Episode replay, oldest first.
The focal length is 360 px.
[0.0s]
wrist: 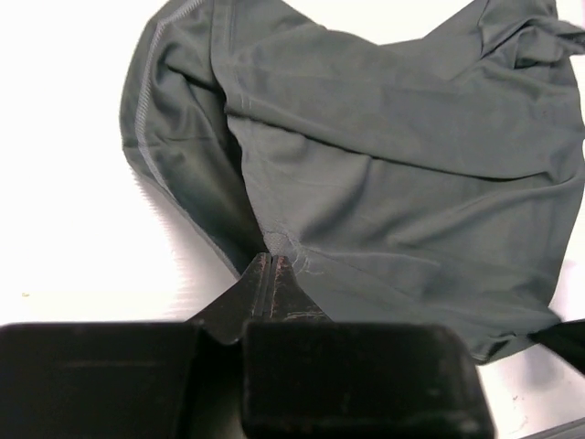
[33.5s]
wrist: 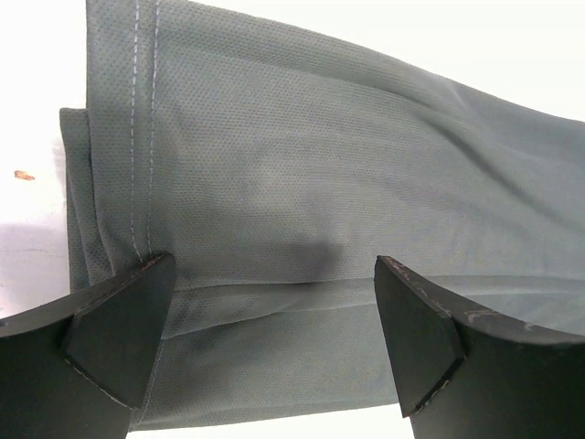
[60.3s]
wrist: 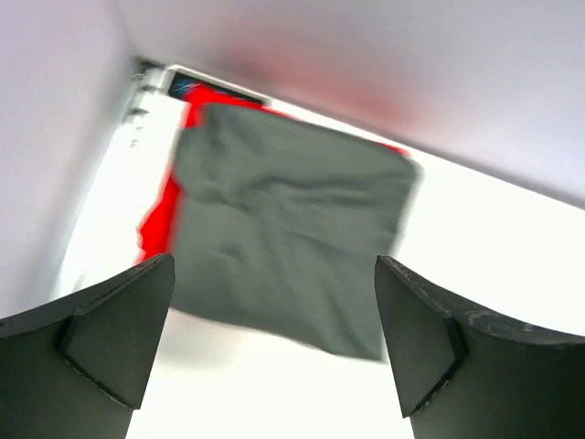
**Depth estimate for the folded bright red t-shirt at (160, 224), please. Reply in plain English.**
Relative to the camera, the folded bright red t-shirt at (160, 224) sits at a depth of 31.6 cm.

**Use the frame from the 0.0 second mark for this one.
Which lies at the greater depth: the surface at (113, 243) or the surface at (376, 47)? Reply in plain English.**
Between the surface at (113, 243) and the surface at (376, 47), the one lying at greater depth is the surface at (376, 47).

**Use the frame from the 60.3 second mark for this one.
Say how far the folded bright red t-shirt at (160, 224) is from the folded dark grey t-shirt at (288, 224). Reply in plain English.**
The segment joining the folded bright red t-shirt at (160, 224) and the folded dark grey t-shirt at (288, 224) has a length of 11.3 cm.

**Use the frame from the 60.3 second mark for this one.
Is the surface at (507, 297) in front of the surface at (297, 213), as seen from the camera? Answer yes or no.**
no

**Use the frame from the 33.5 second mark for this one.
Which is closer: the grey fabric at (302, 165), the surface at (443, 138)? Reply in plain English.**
Between the grey fabric at (302, 165) and the surface at (443, 138), the one closer to the camera is the grey fabric at (302, 165).

